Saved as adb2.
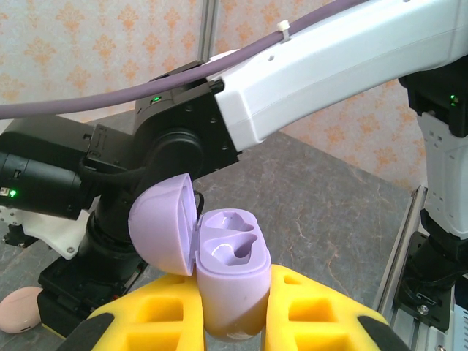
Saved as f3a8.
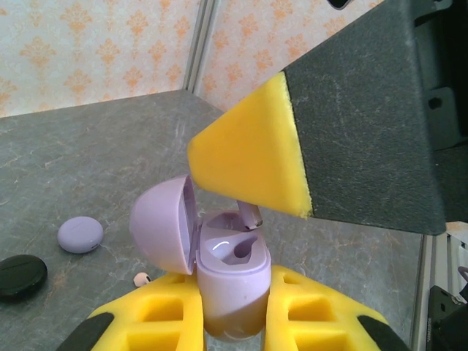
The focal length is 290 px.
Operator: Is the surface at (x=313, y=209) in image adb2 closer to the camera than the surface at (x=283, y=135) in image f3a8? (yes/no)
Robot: No.
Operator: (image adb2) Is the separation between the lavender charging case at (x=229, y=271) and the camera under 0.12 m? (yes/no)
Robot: Yes.
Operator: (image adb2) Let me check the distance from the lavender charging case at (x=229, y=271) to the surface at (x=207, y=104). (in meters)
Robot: 0.125 m.
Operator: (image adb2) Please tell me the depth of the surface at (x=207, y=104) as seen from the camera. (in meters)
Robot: 0.175 m.
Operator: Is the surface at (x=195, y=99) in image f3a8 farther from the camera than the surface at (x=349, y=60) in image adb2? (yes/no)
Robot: Yes.
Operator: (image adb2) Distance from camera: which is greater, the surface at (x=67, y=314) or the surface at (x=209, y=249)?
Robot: The surface at (x=67, y=314).
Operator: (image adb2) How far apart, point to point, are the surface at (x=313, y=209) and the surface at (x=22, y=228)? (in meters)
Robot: 0.468 m.
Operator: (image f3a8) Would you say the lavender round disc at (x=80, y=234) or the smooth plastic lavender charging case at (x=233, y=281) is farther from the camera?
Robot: The lavender round disc.
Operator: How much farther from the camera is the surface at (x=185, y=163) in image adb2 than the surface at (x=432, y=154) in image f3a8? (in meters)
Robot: 0.115 m.
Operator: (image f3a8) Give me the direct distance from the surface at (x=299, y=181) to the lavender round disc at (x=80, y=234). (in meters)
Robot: 0.338 m.
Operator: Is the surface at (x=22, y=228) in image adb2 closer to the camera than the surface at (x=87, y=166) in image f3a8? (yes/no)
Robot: Yes.
